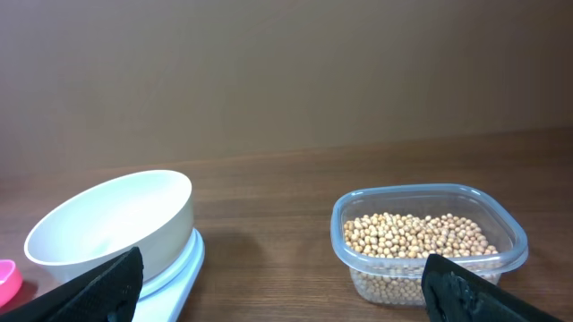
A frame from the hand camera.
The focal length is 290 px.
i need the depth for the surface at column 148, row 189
38.9 cm
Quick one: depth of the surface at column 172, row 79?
59.5 cm
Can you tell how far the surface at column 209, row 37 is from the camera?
55.0 cm
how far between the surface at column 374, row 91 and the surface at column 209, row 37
33.5 cm
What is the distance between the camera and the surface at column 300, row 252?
35.9 cm
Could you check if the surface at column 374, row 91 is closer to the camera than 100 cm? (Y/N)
Y
